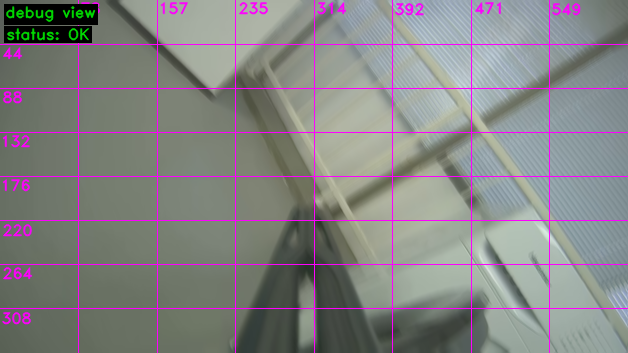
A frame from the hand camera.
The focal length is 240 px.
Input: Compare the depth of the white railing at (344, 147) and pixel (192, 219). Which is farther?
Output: The white railing at (344, 147)
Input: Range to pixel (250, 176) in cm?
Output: 118.8 centimetres
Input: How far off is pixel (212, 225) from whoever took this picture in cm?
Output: 85.6 centimetres
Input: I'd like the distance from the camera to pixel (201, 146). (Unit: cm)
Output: 104.3 centimetres
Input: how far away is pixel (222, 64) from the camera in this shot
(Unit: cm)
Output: 115.8 centimetres
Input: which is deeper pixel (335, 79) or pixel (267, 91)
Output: Pixel (267, 91)
